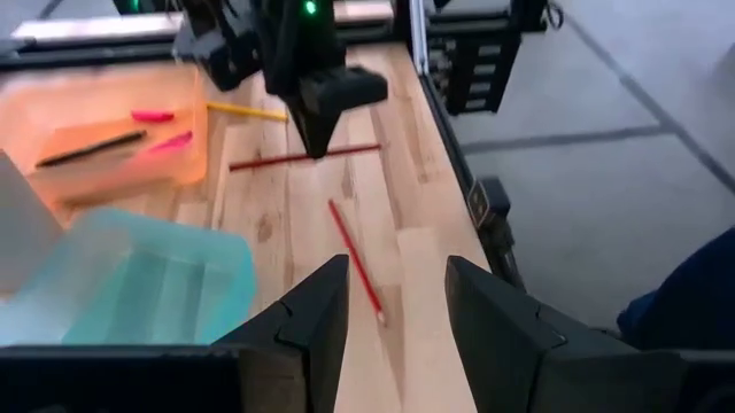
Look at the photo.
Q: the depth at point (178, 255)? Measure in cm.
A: 42.2cm from the camera.
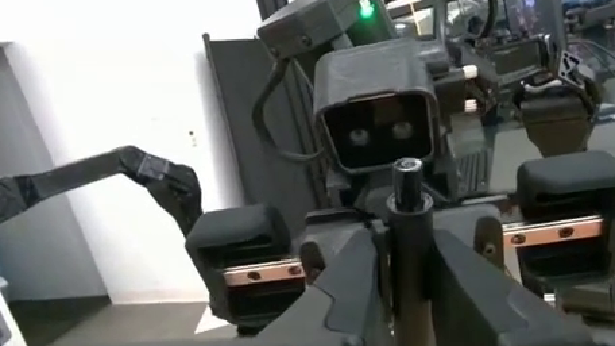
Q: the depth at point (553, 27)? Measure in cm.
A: 91.8cm from the camera.
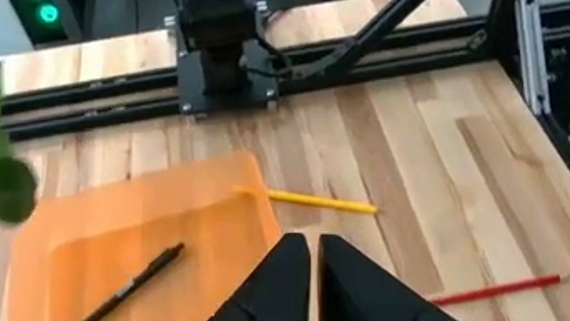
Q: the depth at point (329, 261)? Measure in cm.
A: 9.2cm from the camera.
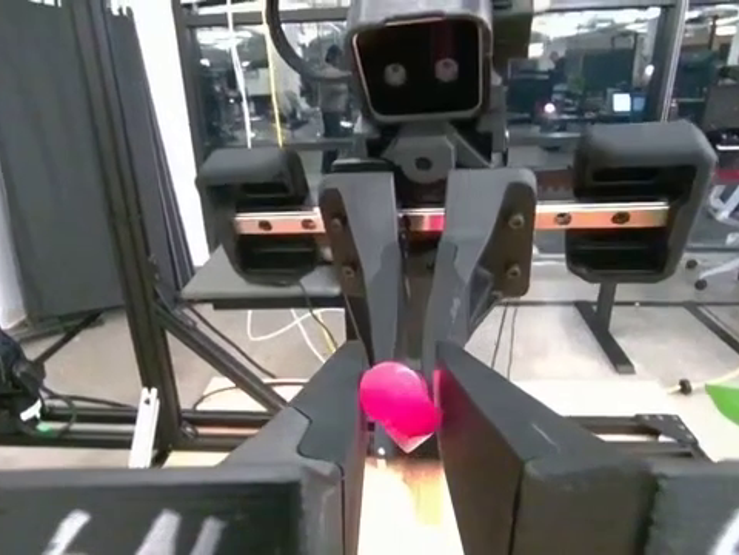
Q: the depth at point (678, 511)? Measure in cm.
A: 3.6cm from the camera.
